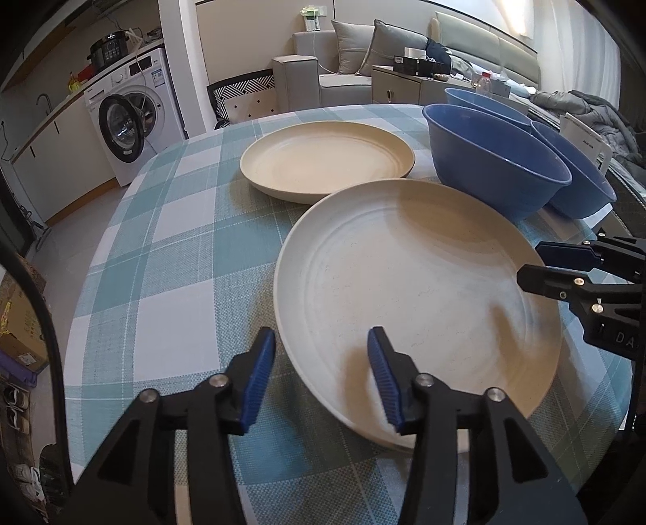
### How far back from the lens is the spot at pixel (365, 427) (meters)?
0.09 meters.

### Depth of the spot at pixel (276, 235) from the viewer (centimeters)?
21 centimeters.

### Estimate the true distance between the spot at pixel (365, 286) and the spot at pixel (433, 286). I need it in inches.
2 inches.

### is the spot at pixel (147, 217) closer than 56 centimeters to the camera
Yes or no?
Yes.

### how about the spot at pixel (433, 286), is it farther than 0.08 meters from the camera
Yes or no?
Yes.

